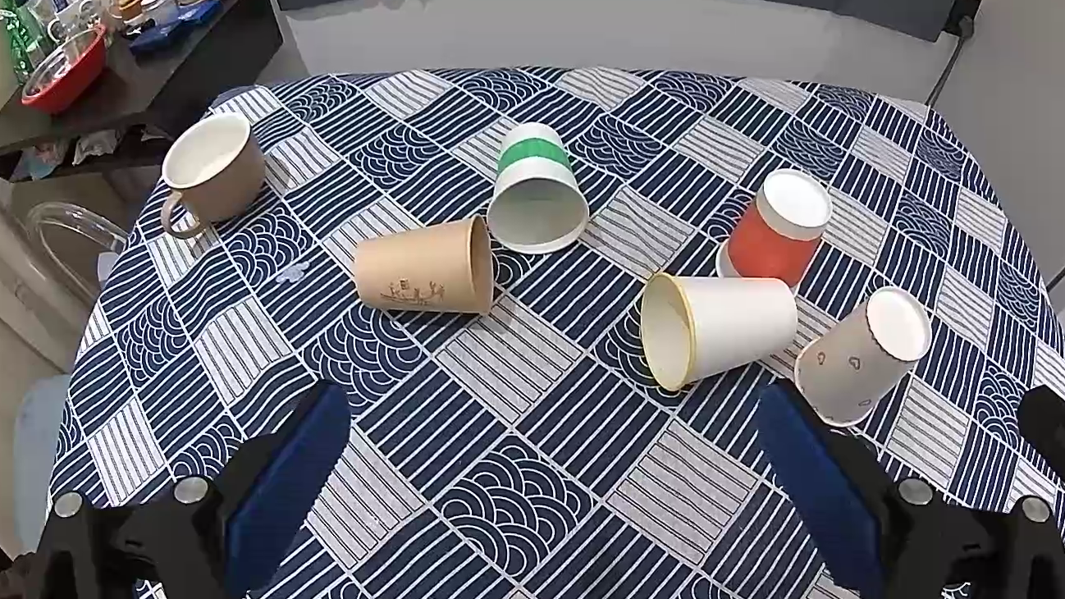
left or right: which way should the white heart-print cup seen at (865, 358) move to be centred horizontally in the shot? Return JSON. Answer: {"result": "left"}
From the green-banded cup seen at (537, 194), is the white heart-print cup seen at (865, 358) down or up in the frame? Return JSON. Answer: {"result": "down"}
To end up at the white heart-print cup seen at (865, 358), should the brown paper cup seen at (426, 267) be nudged left or right? Return JSON. Answer: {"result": "right"}
Horizontally in the photo, is the path from the white heart-print cup seen at (865, 358) to the green-banded cup seen at (537, 194) to the right or to the left? Return JSON. Answer: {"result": "left"}
How should the orange cup seen at (779, 230) be displaced, using the camera's left/right, up/down and forward/back directions, so that it sits where the brown paper cup seen at (426, 267) is? In centimeters, please. Use signs: + is left and up and forward. Return JSON. Answer: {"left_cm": 22.7, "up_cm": -2.3, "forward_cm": 0.5}
Is the green-banded cup seen at (537, 194) too wide to be grasped by fingers that can open only to 4 cm? Return JSON. Answer: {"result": true}
